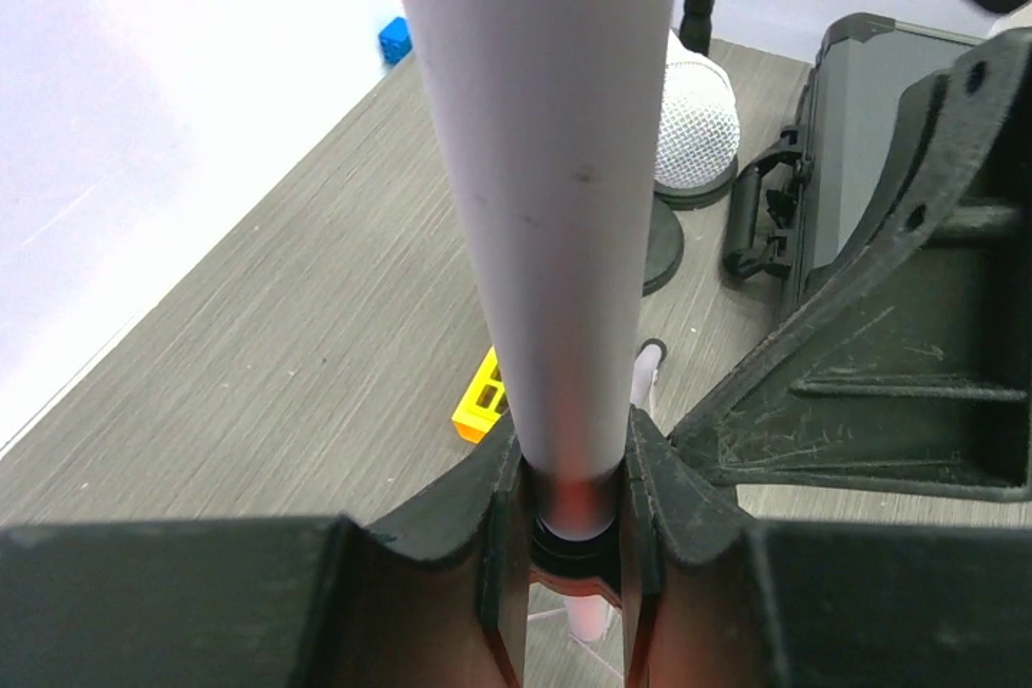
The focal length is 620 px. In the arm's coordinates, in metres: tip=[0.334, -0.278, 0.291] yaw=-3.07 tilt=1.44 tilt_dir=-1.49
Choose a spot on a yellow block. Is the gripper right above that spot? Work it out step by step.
Yellow block: pixel (479, 399)
Where the gripper would land: (600, 616)
Offset right in the picture ≈ -0.081 m
Offset up in the picture ≈ 0.134 m
Picture right, in the arm's axes = (cos(yaw), sin(yaw)) = (cos(-3.07), sin(-3.07)) = (-0.997, -0.072)
Picture up, in the arm's axes = (-sin(yaw), cos(yaw)) = (0.072, -0.997)
Move = offset right · picture right + offset up · picture up = -0.081 · (-0.997, -0.072) + 0.134 · (0.072, -0.997) = (0.090, -0.128) m
Goal = tip + move = (0.334, -0.278) + (0.090, -0.128) = (0.424, -0.406) m
Length of the move = √(0.090² + (-0.128)²) = 0.156 m
Lined up (within 0.02 m)? 0.156 ≥ 0.02, so no
